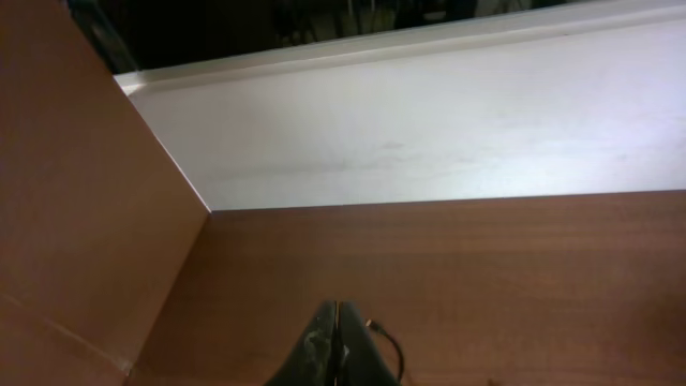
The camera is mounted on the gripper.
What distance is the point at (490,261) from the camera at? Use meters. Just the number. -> 0.697
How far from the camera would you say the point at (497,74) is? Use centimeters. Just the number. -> 60.9
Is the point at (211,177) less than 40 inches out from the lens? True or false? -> True
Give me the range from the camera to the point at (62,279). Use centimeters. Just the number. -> 56.5
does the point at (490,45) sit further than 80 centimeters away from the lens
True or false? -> False
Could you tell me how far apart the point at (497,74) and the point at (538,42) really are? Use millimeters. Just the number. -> 76
